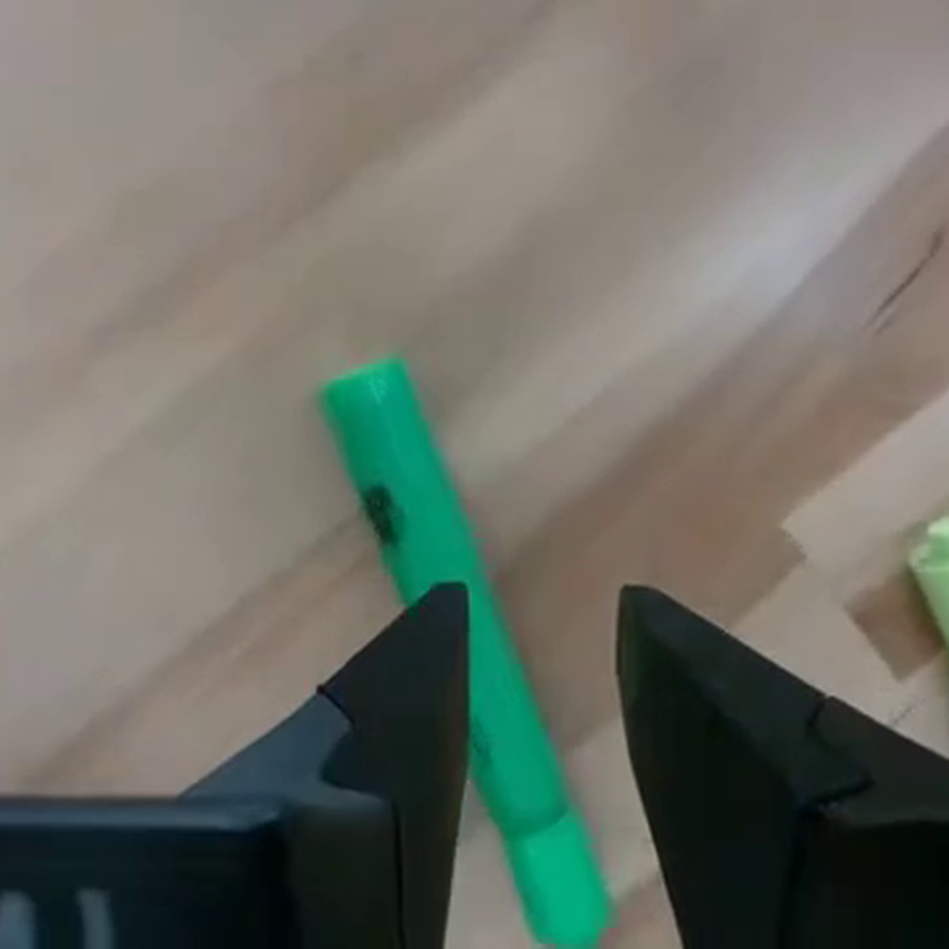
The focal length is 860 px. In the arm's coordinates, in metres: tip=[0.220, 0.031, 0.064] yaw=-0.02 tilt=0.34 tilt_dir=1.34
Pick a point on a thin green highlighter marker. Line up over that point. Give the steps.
Thin green highlighter marker: pixel (507, 705)
Spot straight below the gripper: (501, 566)
Error right in the image ≈ 0.001 m
Error up in the image ≈ -0.027 m
Image right, in the arm's axes = (cos(yaw), sin(yaw)) = (cos(-0.02), sin(-0.02)) = (1.000, -0.020)
Image up, in the arm's axes = (-sin(yaw), cos(yaw)) = (0.020, 1.000)
Move = error right · image right + error up · image up = 0.001 · (1.000, -0.020) + (-0.027) · (0.020, 1.000) = (0.000, -0.027) m
Goal = tip + move = (0.220, 0.031) + (0.000, -0.027) = (0.220, 0.004) m
Distance to move = √(0.000² + (-0.027)²) = 0.027 m
Lined up before moving (within 0.02 m)? 0.027 ≥ 0.02, so no
